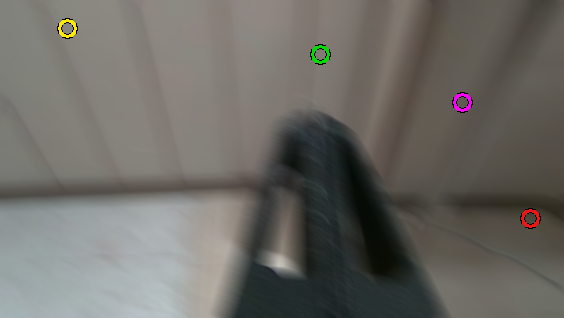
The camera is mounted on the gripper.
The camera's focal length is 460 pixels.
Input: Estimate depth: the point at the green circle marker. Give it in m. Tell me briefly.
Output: I'd estimate 0.737 m.
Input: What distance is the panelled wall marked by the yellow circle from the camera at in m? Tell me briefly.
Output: Roughly 0.678 m from the viewpoint.
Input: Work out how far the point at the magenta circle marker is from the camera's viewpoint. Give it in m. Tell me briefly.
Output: Somewhere near 0.776 m.
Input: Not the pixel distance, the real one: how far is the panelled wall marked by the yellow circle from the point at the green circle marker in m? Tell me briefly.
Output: 0.388 m
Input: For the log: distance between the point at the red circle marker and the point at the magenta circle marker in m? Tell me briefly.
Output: 0.374 m or so.
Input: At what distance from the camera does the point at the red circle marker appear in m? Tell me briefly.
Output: It's about 0.983 m away.
